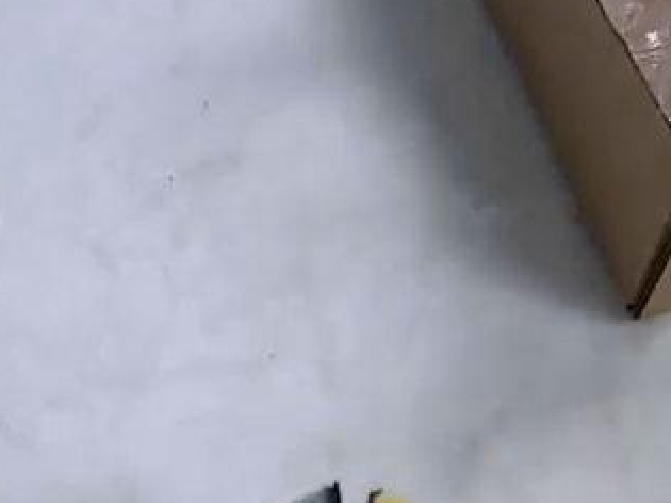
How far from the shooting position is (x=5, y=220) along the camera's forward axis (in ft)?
0.71

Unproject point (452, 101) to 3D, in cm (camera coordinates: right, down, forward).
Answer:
(2.8, -3.6, 23.1)

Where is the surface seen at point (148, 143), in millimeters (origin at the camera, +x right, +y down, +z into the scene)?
(-43, -24, 228)

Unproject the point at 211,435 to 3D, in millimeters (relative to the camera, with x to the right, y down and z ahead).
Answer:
(-24, 36, 187)

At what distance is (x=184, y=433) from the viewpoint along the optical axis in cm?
18.8

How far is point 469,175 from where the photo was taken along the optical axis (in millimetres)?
219

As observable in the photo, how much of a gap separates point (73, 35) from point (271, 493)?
0.13 meters

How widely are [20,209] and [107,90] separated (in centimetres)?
3.7

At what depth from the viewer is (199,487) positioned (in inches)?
7.16

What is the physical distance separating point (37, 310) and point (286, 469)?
0.209 feet

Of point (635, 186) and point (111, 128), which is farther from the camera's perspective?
point (111, 128)

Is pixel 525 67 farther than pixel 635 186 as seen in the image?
Yes

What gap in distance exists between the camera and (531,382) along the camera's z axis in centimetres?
19.0

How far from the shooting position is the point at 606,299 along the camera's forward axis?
0.20 metres

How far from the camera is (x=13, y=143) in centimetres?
23.0

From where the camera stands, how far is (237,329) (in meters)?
0.20

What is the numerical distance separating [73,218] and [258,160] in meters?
0.04

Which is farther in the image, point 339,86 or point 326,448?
point 339,86

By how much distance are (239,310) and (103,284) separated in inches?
1.16

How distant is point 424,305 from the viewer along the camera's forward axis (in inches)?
7.89

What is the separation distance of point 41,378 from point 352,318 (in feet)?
0.21
